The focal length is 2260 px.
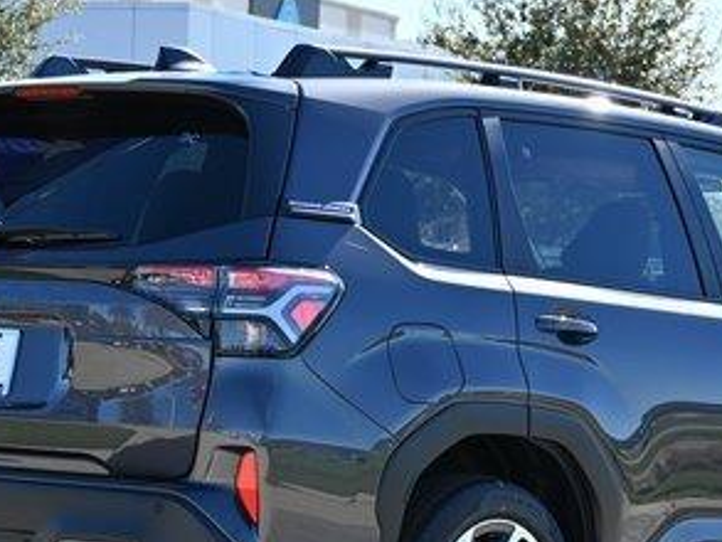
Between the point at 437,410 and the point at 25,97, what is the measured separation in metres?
1.44

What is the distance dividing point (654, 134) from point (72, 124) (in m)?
1.83

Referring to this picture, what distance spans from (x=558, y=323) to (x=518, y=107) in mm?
699

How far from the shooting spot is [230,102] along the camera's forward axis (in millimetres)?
5816

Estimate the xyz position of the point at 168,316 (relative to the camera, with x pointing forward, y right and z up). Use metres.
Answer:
(5.54, -0.47, -0.11)

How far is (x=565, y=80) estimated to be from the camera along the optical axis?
264 inches

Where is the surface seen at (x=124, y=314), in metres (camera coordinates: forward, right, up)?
(5.59, -0.58, -0.11)

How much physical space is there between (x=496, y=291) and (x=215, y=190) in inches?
32.6

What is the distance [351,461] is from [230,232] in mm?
639

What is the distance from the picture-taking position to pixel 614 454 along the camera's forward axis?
20.5ft

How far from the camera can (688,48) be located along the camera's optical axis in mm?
34862

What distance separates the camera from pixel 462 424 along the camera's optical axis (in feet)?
19.1

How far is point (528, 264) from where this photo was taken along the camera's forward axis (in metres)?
6.24

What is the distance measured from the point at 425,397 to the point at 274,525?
55 cm

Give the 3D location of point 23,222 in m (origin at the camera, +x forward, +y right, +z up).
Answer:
(5.95, -0.88, 0.12)

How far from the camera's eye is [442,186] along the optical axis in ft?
20.2

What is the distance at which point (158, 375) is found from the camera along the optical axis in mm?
5515

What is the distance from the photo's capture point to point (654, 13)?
113 feet
